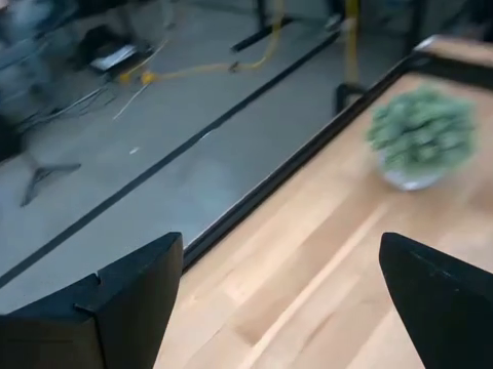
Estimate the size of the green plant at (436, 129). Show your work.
Real size ≈ 13.7 cm
Edges: (377, 156), (473, 114)
Apparent size = √((473 − 377)² + (156 − 114)²) = 105 px
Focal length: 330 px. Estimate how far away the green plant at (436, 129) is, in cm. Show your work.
Depth = focal length × real size / apparent size = 330 × 13.7 / 105 = 43.1 cm
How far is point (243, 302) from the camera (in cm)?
43.6
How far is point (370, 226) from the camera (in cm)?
48.3
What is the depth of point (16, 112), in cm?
270.4
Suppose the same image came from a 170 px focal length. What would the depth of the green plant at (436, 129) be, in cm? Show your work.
Depth = focal length × real size / apparent size = 170 × 13.7 / 105 = 22.2 cm
